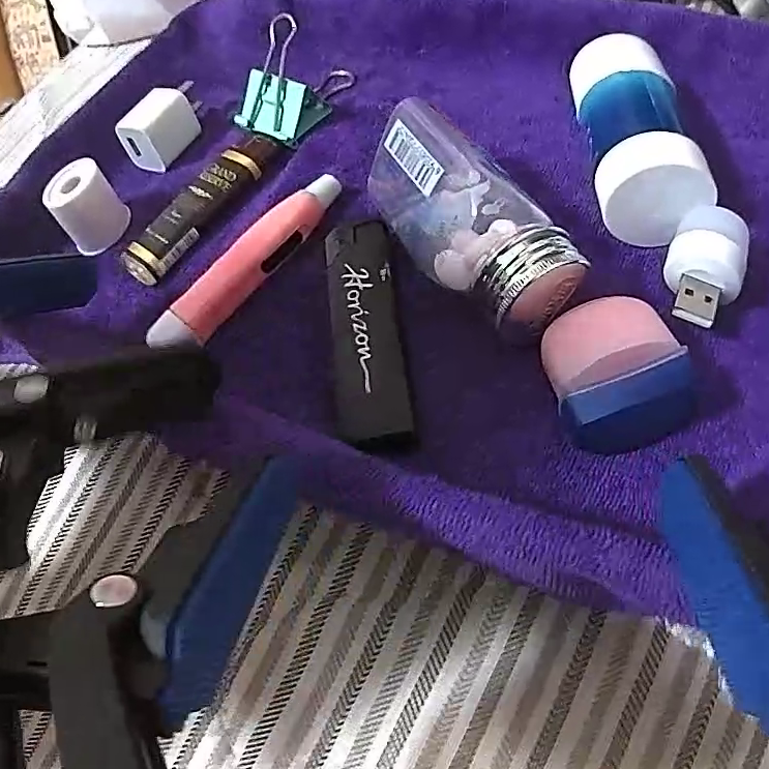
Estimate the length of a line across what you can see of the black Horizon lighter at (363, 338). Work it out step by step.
Real size ≈ 2.1 cm
Endpoints: (331, 343), (401, 333)
Apparent size = √((401 - 331)² + (343 - 333)²) = 71 px
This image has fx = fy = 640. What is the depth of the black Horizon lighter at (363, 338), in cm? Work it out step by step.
Depth = focal length × real size / apparent size = 640 × 2.1 / 71 = 18.9 cm
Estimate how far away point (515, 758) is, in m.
0.118
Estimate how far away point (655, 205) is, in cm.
18.1
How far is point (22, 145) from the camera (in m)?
0.331
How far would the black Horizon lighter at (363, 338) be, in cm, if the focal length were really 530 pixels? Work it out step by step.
Depth = focal length × real size / apparent size = 530 × 2.1 / 71 = 15.7 cm
